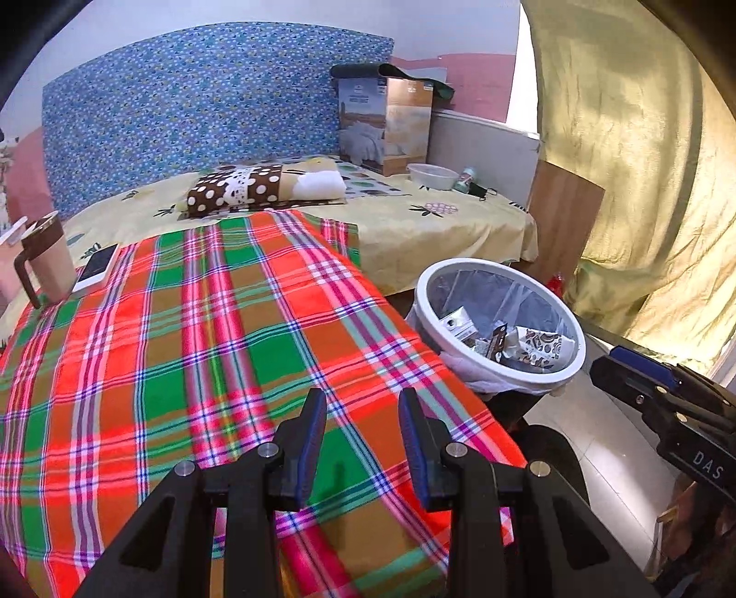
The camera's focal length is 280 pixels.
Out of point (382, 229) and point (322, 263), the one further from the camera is point (382, 229).
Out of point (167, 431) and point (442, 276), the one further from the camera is point (442, 276).
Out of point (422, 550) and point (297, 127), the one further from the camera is point (297, 127).
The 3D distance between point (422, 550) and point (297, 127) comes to 1620 mm.
